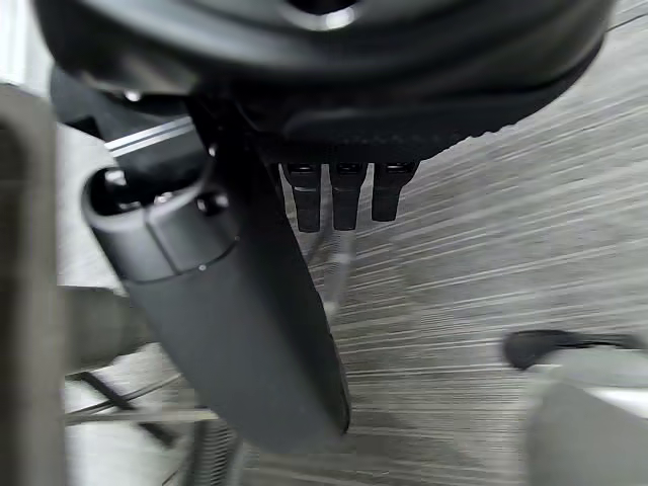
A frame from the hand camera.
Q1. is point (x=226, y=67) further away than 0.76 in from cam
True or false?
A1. True

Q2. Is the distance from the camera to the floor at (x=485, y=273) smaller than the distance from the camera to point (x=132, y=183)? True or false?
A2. False

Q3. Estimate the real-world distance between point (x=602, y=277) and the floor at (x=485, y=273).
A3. Around 17 cm.

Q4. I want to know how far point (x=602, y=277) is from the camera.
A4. That's 48 cm.

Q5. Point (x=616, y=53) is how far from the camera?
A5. Its depth is about 49 cm.

